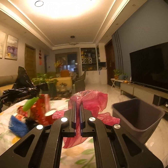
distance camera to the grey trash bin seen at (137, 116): 39 cm.
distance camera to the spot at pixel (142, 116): 36 cm.
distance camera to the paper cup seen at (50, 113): 27 cm.
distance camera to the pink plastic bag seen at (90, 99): 14 cm.
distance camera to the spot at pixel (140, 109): 38 cm.
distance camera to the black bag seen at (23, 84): 18 cm.
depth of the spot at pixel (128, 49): 220 cm.
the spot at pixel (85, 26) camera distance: 271 cm.
